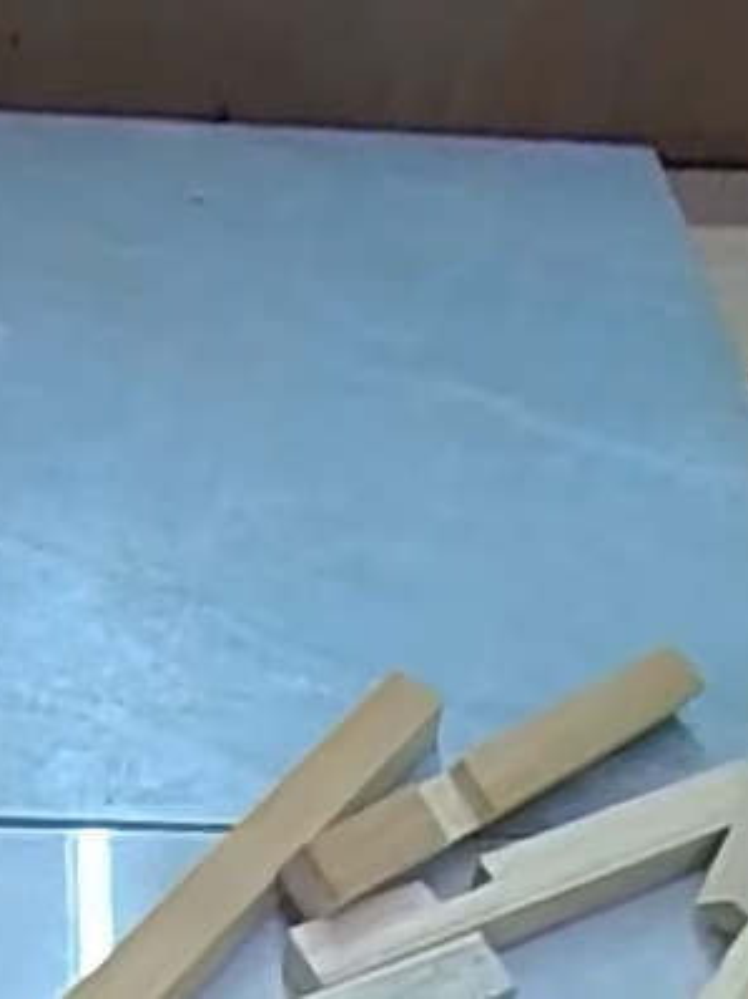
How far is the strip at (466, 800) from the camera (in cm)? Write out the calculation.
Endpoints: (286, 894), (693, 668)
Physical size ≈ 12.7 cm
Apparent size = sqrt((693 - 286)^2 + (894 - 668)^2) = 466 px
Focal length ≈ 1720 px
Distance = focal length * physical size / apparent size = 1720 * 12.7 / 466 = 46.9 cm
